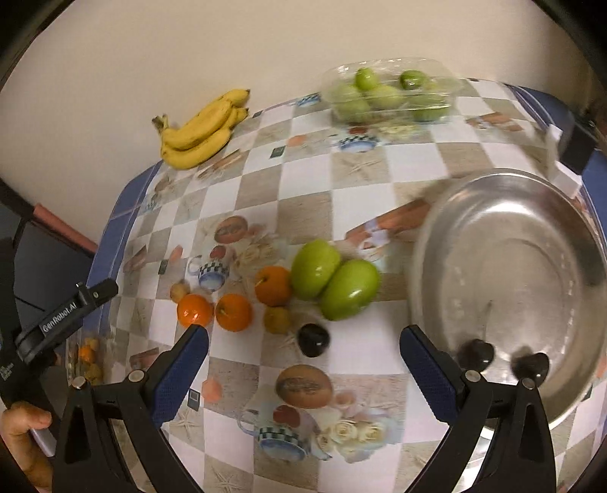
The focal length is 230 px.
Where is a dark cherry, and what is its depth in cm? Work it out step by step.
Position in the image: (313, 338)
Edge pixels: (300, 328), (324, 351)
Apparent span = √((324 - 300)² + (351 - 328)²) = 33 px
Physical span ≈ 2.7 cm
Distance = focal length × physical span / apparent span = 230 × 2.7 / 33 = 18.8 cm
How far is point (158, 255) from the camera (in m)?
0.334
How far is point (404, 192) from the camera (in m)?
0.216
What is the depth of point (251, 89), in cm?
35.9
